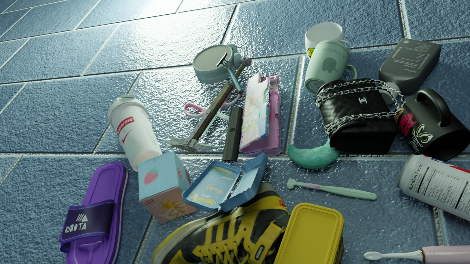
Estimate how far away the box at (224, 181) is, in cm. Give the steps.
Edge pixels: (182, 193), (261, 180)
True size parallel to the image plane ~ 14.1 cm
Size in the image = sqrt((261 - 182)**2 + (193 - 180)**2) = 80 px
Focal length ~ 340 px
Depth = focal length * true size / size in the image = 340 * 14.1 / 80 = 59.9 cm
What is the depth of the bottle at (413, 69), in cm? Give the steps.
Edge pixels: (439, 43), (402, 94)
True size parallel to the image plane ~ 13.1 cm
Size in the image = sqrt((439 - 402)**2 + (94 - 43)**2) = 63 px
Depth = focal length * true size / size in the image = 340 * 13.1 / 63 = 70.7 cm
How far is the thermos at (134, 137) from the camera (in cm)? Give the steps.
Edge pixels: (119, 96), (150, 159)
True size parallel to the image plane ~ 16.5 cm
Size in the image = sqrt((150 - 119)**2 + (159 - 96)**2) = 70 px
Depth = focal length * true size / size in the image = 340 * 16.5 / 70 = 80.1 cm
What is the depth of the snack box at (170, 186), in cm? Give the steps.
Edge pixels: (153, 157), (176, 218)
True size parallel to the image plane ~ 12.7 cm
Size in the image = sqrt((176 - 153)**2 + (218 - 157)**2) = 65 px
Depth = focal length * true size / size in the image = 340 * 12.7 / 65 = 66.4 cm
